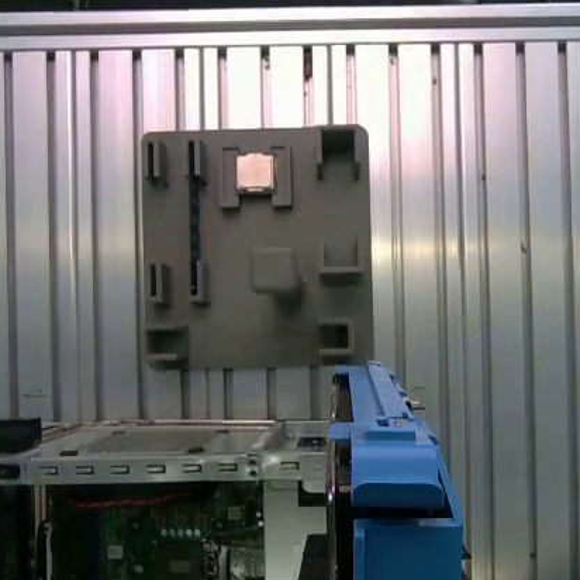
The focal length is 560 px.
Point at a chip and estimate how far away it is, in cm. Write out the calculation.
Pixel: (255, 172)
Edges: (255, 152), (255, 192)
Size in pixels = 192 − 152 = 40 px
True size ≈ 3.6 cm
Depth = focal length × true size ÷ size in pixels = 560 × 3.6 ÷ 40 = 50.4 cm
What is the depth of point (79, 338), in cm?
51.6
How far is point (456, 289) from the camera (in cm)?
52.0
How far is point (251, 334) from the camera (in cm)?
51.2
